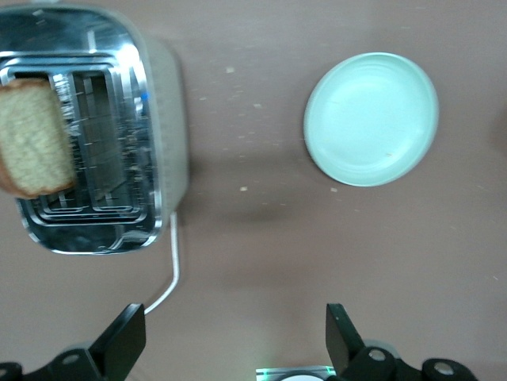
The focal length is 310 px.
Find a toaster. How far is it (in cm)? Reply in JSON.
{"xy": [113, 75], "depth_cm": 28.2}
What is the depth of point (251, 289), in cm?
57.4
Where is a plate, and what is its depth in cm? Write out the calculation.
Pixel: (372, 111)
Opposite edges: (304, 119), (437, 119)
Size in the image = 437 - 304 = 133 px
Physical size: about 20.5 cm
Distance from the camera = focal length * physical size / size in the image = 310 * 20.5 / 133 = 47.8 cm
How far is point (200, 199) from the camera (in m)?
0.515
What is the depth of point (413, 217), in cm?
54.2
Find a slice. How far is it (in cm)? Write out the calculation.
Pixel: (36, 156)
Opposite edges: (37, 79), (37, 196)
Size in the image = 196 - 79 = 117 px
Physical size: about 10.9 cm
Distance from the camera = focal length * physical size / size in the image = 310 * 10.9 / 117 = 28.9 cm
